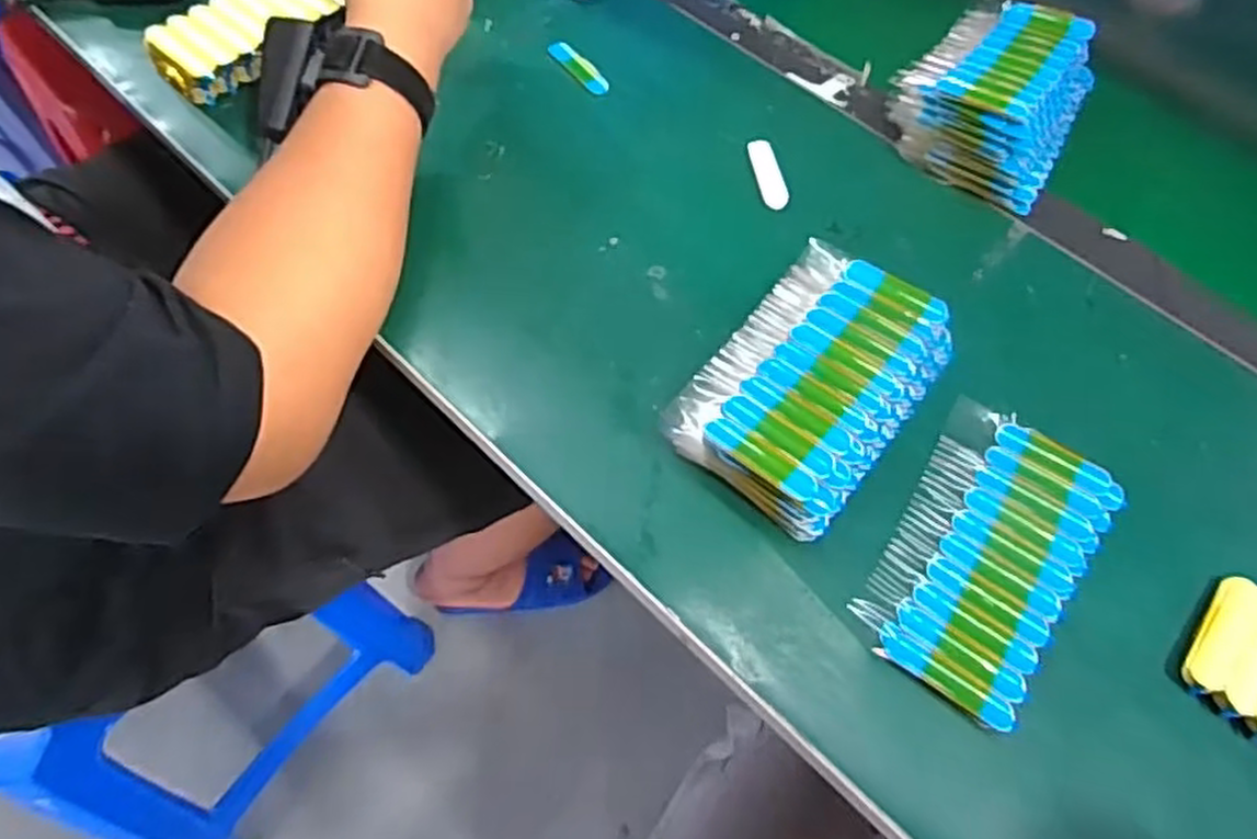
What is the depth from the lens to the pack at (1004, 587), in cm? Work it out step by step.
Edges: (1052, 439), (923, 685)
Actual size across the line of sight ≈ 13.7 cm
Size in pixels = √((1052 − 923)² + (685 − 439)²) = 278 px
Focal length ≈ 820 px
Depth = focal length × actual size ÷ size in pixels = 820 × 13.7 ÷ 278 = 40.4 cm
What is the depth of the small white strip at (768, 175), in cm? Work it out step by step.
Edges: (752, 140), (781, 211)
Actual size across the line of sight ≈ 5.0 cm
Size in pixels = √((781 − 752)² + (211 − 140)²) = 77 px
Depth = focal length × actual size ÷ size in pixels = 820 × 5.0 ÷ 77 = 53.2 cm
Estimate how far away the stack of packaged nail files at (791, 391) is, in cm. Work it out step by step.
Edges: (891, 274), (733, 490)
Actual size across the line of sight ≈ 14.1 cm
Size in pixels = √((891 − 733)² + (490 − 274)²) = 268 px
Depth = focal length × actual size ÷ size in pixels = 820 × 14.1 ÷ 268 = 43.1 cm
